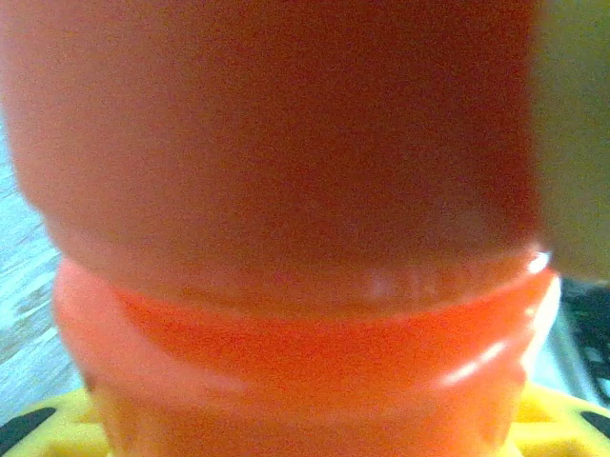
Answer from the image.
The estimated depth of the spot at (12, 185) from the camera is 36.1 cm.
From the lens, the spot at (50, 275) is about 31.0 cm away.
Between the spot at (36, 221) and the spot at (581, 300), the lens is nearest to the spot at (36, 221).
